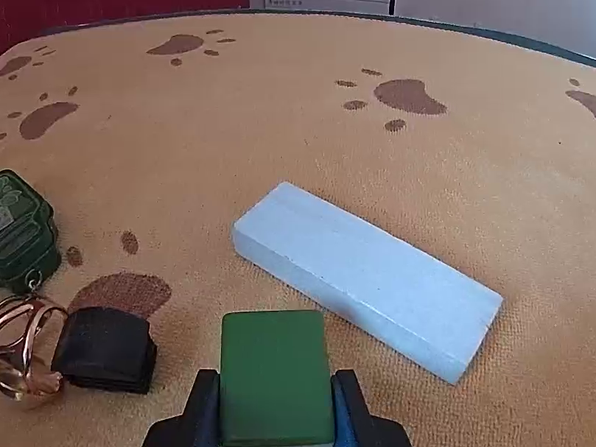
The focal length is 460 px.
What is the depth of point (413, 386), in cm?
13.1
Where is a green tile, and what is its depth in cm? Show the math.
Pixel: (272, 375)
Edge pixels: (219, 387), (331, 384)
Span in pixels = √((331 - 219)² + (387 - 384)²) = 112 px
True span ≈ 2.8 cm
Depth = focal length × true span / span in pixels = 460 × 2.8 / 112 = 11.5 cm
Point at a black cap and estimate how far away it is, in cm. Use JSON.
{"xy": [107, 350], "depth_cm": 12.2}
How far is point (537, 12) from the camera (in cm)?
107.8
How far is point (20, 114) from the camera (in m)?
0.261
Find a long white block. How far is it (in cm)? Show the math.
Pixel: (368, 277)
Edge pixels: (338, 315), (388, 233)
Span in pixels = √((388 - 338)² + (315 - 233)²) = 96 px
True span ≈ 3.2 cm
Depth = focal length × true span / span in pixels = 460 × 3.2 / 96 = 15.3 cm
